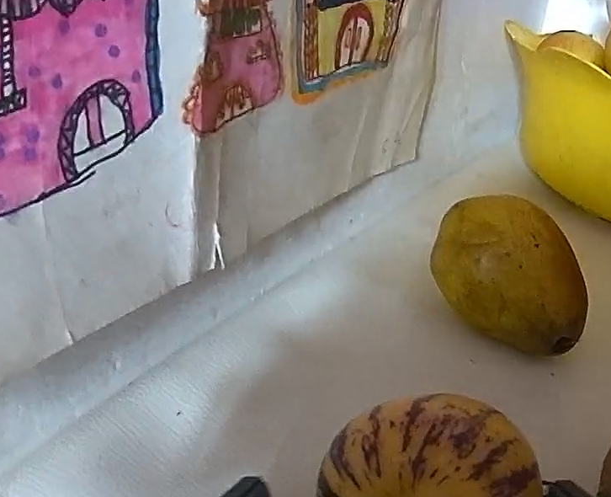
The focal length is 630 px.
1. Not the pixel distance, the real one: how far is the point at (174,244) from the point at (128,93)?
4.9 cm.
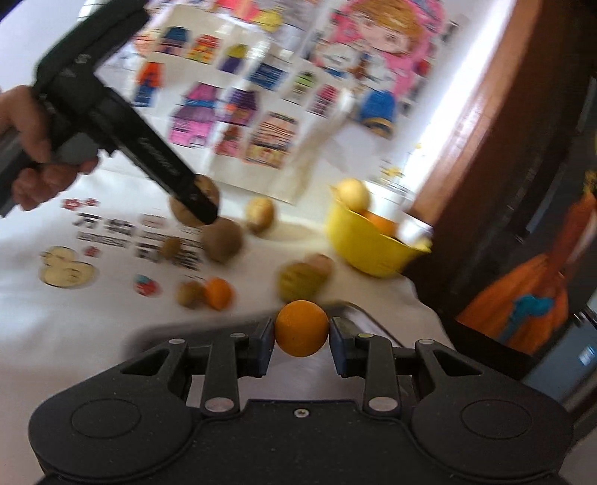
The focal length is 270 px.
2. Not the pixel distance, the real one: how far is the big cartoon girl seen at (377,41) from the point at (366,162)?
25.6 cm.
